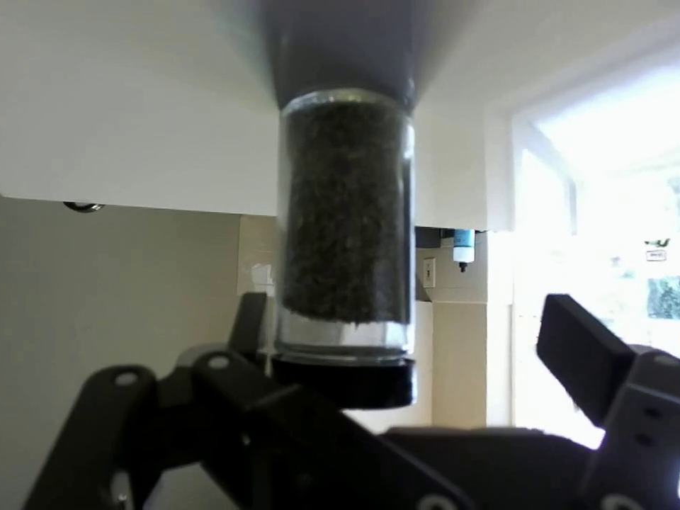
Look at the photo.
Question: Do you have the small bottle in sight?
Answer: yes

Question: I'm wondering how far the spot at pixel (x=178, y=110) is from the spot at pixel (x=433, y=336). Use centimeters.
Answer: 196.2 cm

